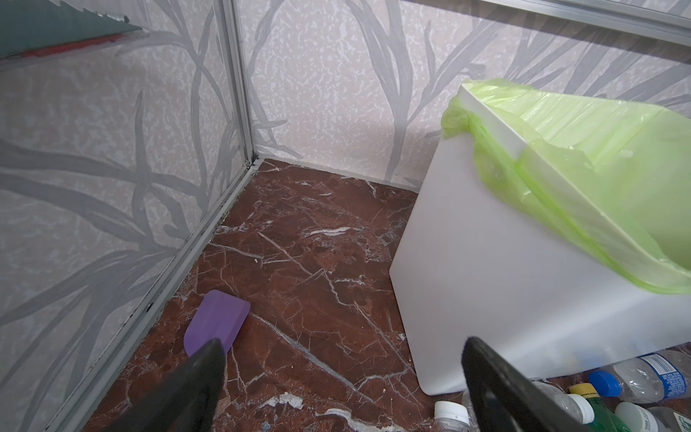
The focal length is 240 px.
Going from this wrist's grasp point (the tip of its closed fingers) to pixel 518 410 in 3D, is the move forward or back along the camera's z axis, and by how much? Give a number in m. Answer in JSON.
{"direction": "back", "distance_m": 0.028}

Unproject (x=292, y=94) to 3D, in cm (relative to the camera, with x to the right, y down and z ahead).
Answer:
(-12.2, -26.2, 56.5)

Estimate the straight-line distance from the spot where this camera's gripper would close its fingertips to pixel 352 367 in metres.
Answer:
0.299

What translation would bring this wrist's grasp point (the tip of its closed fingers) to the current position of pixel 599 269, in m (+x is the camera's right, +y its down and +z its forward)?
(0.140, -0.023, 0.037)

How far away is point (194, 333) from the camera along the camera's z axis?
1.109 feet

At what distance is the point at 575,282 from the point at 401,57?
47.8cm

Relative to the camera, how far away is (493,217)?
0.210m

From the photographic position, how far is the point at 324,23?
467 mm

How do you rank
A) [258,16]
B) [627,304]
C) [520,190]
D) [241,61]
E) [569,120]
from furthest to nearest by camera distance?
1. [241,61]
2. [258,16]
3. [569,120]
4. [520,190]
5. [627,304]

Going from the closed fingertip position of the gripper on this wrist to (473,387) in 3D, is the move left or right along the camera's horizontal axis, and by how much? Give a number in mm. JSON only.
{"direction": "right", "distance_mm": 48}

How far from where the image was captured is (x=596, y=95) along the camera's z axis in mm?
479

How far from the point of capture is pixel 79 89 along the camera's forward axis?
10.81 inches

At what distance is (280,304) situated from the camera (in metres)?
0.396

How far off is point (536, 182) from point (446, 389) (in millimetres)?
273

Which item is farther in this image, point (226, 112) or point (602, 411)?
point (226, 112)

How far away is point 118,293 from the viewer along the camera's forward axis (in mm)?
372

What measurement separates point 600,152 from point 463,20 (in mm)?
300

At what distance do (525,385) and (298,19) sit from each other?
0.582m

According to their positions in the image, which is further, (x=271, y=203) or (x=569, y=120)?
(x=271, y=203)

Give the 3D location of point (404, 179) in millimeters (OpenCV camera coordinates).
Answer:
(165, -90, 665)

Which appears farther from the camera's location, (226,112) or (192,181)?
(226,112)

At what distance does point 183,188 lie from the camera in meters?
0.470

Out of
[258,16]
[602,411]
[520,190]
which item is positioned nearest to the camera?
[520,190]

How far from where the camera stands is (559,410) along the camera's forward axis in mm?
60

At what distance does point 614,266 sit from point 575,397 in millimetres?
340

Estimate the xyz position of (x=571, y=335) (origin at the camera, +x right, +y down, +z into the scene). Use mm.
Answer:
(156, 77, 166)

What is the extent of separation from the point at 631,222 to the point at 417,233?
217 mm
